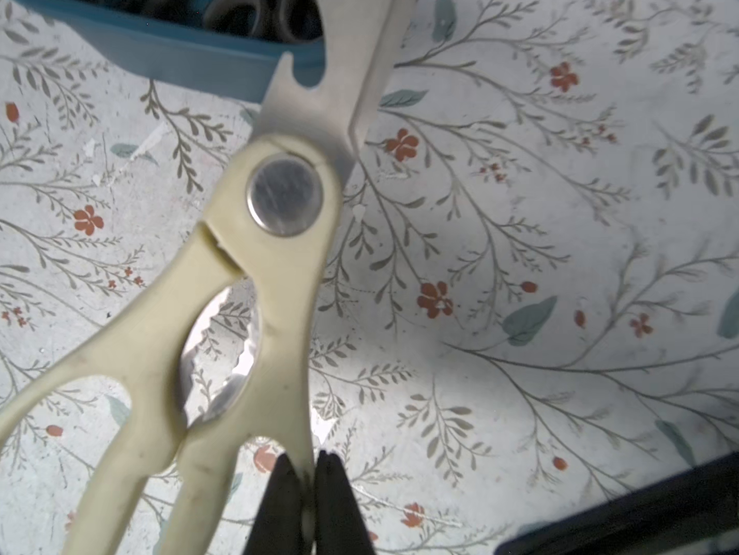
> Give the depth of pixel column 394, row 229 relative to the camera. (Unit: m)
0.187 m, roughly.
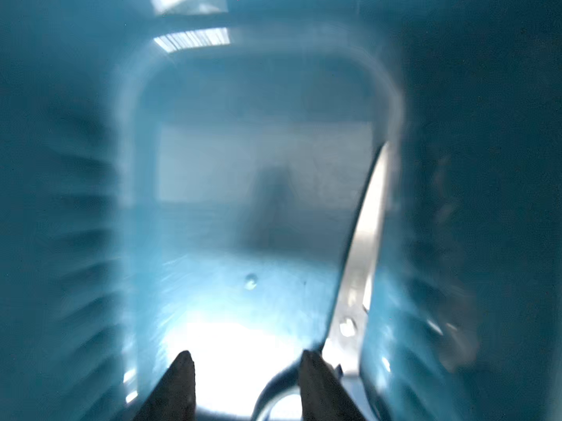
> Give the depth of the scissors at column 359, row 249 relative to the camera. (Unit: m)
0.128 m, roughly.
